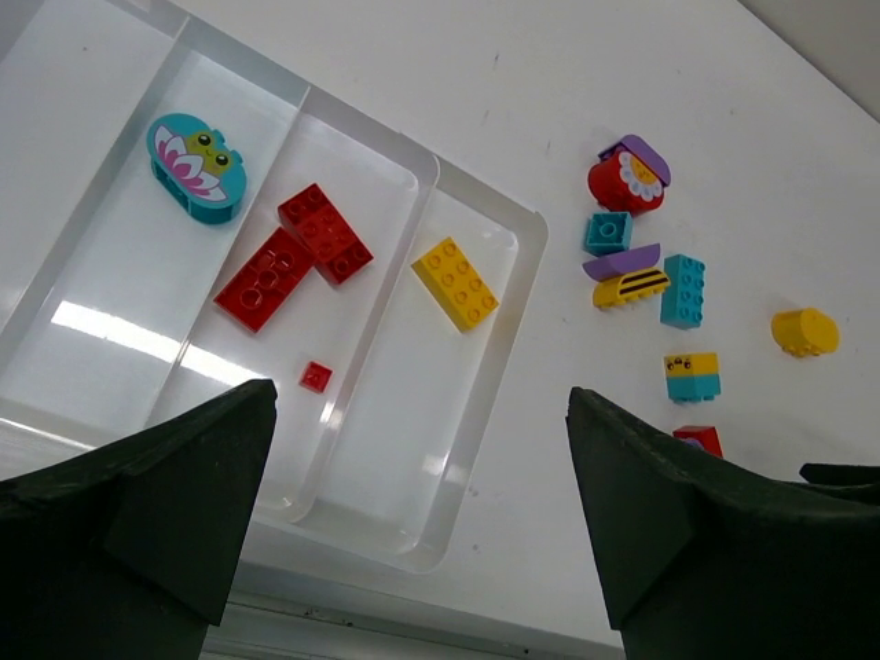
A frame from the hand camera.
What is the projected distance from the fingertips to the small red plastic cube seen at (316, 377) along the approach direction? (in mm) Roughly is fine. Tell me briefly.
Estimated 122 mm.
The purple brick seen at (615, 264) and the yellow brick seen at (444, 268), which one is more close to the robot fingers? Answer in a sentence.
That's the yellow brick.
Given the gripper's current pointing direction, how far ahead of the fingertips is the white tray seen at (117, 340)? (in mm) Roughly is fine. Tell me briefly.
Approx. 115 mm.
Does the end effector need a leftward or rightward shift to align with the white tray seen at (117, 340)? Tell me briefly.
Confirmed: left.
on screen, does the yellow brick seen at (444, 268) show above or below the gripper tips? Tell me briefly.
In the camera image, the yellow brick seen at (444, 268) is above the gripper tips.
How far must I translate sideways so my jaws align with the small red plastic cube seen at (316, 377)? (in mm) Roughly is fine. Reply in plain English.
For the small red plastic cube seen at (316, 377): 76 mm to the left.
